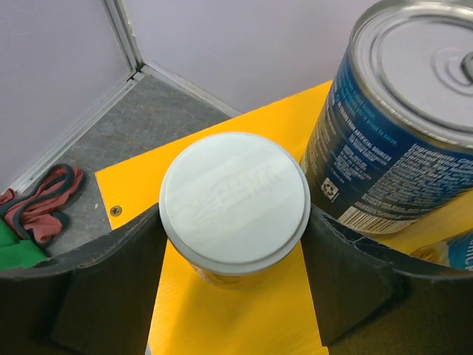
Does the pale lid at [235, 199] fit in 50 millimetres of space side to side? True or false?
False.

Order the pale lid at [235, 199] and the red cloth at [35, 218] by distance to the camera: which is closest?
The pale lid.

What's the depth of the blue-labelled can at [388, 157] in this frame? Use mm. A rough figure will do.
~112 millimetres.

